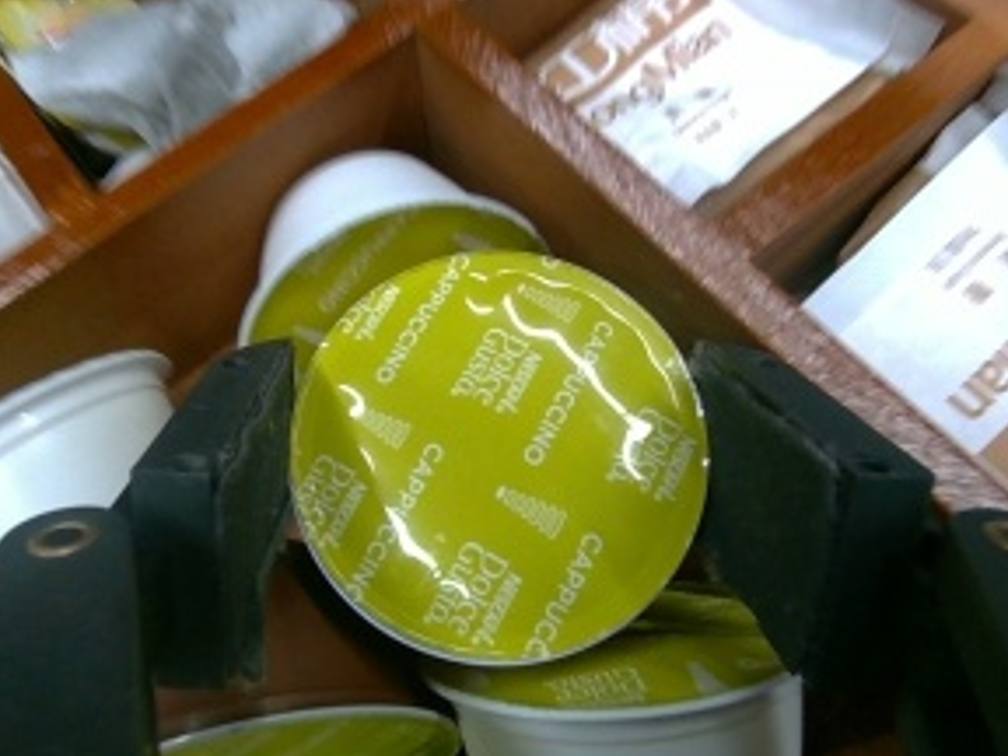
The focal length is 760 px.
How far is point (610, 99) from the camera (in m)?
0.134
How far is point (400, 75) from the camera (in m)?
0.126
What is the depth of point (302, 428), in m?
0.087
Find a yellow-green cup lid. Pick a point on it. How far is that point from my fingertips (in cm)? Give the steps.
Where the fingertips would meet: pixel (482, 386), depth ≈ 11.2 cm
Yellow-green cup lid: pixel (498, 453), depth ≈ 8.3 cm
Forward = object depth - fingertip depth = 8.3 - 11.2 = -2.9 cm
Right of the fingertips ≈ 0.0 cm
Down from the fingertips ≈ 0.6 cm
Distance = √(forward² + right² + down²) = √((-2.9)² + 0.0² + 0.6²) = 3.0 cm
